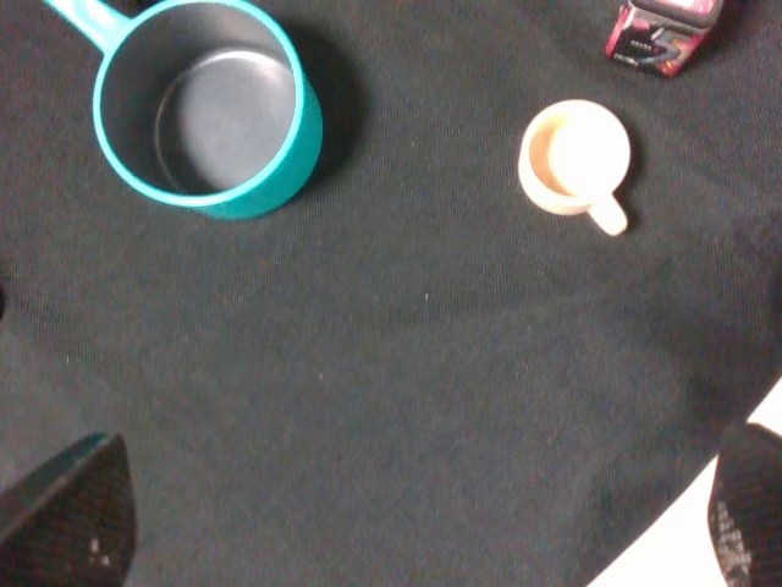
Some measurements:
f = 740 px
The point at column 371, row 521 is 0.0 inches above the table.
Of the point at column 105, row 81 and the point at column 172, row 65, the point at column 105, row 81 is higher.
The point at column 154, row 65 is 1.1 inches above the table.
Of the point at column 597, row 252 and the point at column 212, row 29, the point at column 597, row 252 is lower.
